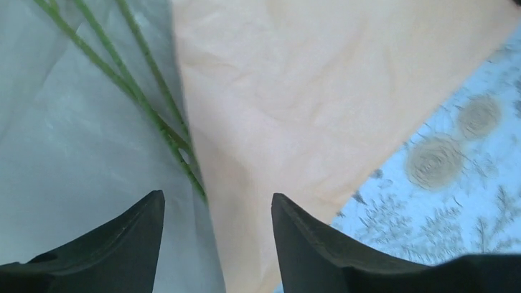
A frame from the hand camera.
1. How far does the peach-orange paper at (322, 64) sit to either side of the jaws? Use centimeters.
Right 6.7 centimeters.
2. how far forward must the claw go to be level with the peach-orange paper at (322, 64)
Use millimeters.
97 millimeters.
